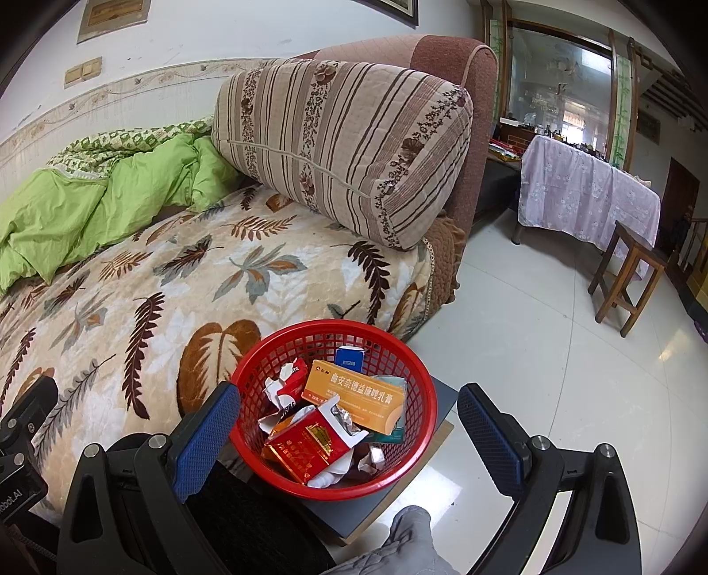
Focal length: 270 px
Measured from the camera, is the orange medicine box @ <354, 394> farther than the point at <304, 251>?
no
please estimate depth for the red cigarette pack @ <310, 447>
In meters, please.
approx. 0.231 meters
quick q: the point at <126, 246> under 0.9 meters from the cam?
yes
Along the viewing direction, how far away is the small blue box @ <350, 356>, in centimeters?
approx. 32.4 centimeters
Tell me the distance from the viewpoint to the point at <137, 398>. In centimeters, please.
approx. 23.2 centimeters
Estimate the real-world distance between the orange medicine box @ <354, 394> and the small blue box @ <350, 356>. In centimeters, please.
approx. 6.4 centimeters
